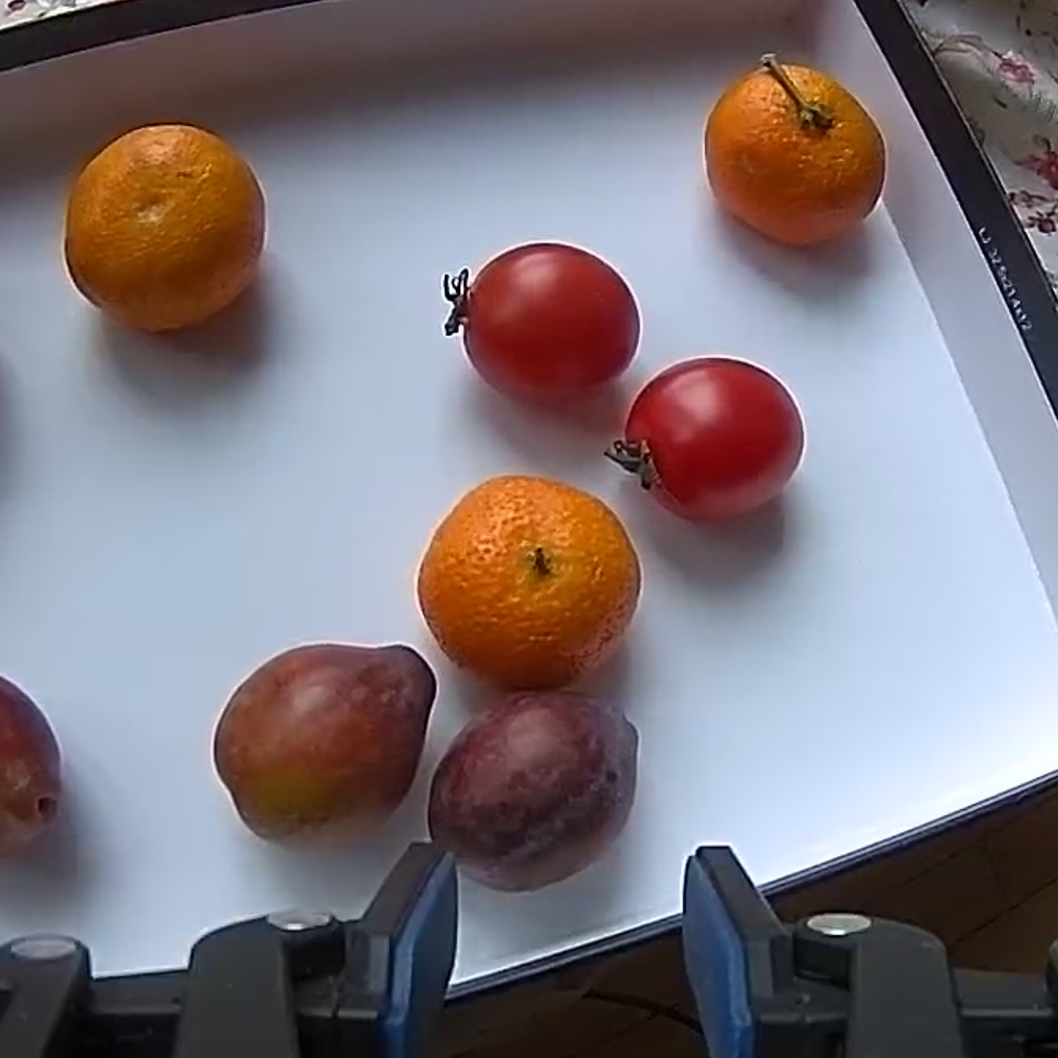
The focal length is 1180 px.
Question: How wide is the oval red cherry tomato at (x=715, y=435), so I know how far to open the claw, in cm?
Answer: 3.3 cm.

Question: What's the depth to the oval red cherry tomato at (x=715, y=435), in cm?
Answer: 22.6 cm.

